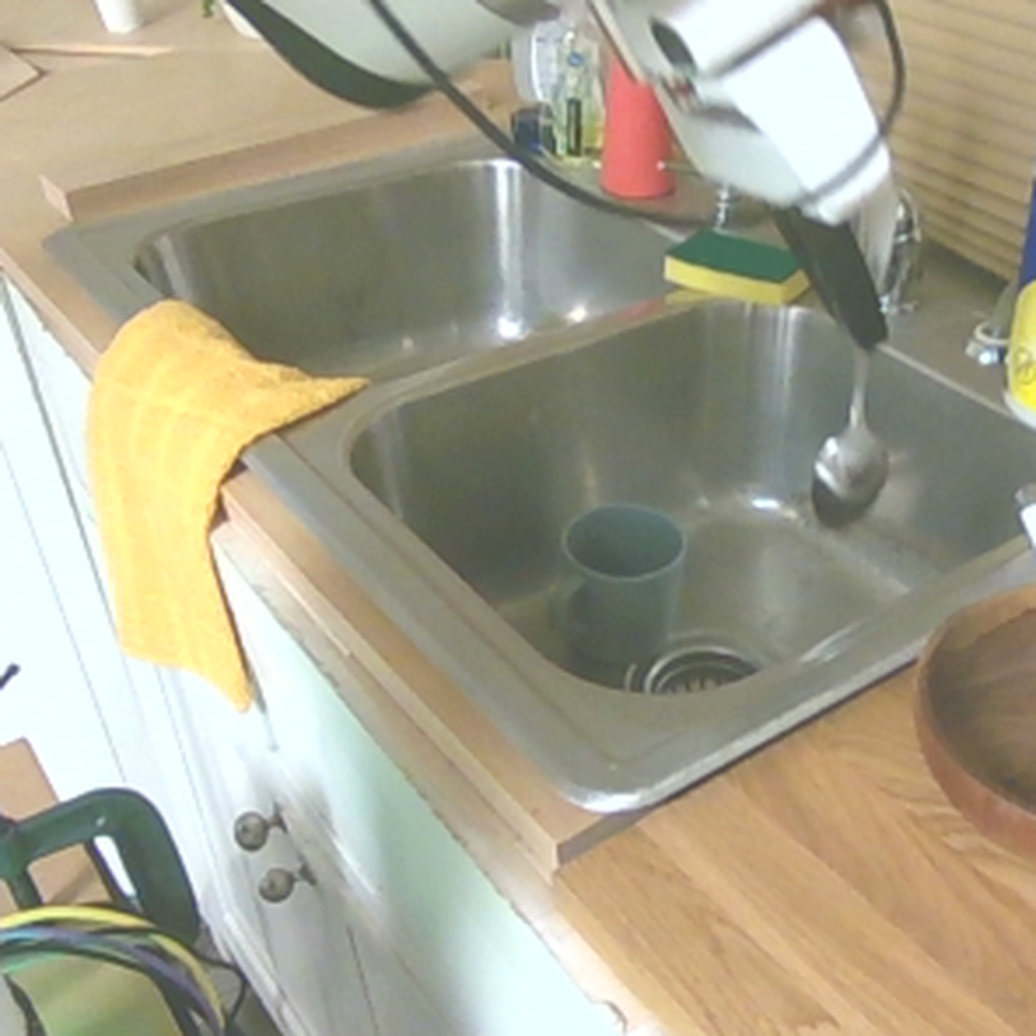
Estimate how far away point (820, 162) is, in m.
0.578
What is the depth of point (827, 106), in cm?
57.2
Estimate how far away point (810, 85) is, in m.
0.568
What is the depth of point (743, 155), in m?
0.651
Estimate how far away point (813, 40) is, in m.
0.568
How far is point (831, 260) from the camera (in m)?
0.684
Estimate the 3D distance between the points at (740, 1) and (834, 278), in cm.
16.4
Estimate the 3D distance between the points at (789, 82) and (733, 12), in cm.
3.6
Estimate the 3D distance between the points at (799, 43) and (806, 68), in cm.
1.1
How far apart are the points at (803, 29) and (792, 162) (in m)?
0.054
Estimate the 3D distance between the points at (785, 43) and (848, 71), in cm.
2.8
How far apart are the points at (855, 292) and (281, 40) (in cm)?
29.7
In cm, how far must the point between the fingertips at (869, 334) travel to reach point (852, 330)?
1.8
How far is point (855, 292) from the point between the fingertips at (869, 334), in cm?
3.2
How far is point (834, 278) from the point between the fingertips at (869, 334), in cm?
4.6
